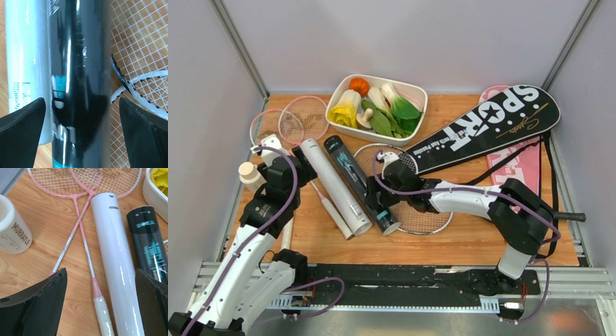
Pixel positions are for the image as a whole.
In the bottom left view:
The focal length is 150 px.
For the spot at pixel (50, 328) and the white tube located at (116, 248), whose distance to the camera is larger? The white tube located at (116, 248).
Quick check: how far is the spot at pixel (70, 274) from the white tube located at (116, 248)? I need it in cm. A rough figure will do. 12 centimeters.
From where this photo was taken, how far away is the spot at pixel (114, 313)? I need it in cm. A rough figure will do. 29 centimeters.
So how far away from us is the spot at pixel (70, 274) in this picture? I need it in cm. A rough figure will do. 35 centimeters.
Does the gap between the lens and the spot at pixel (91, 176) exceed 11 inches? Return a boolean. True
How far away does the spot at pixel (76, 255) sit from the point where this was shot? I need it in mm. 360 millimeters.
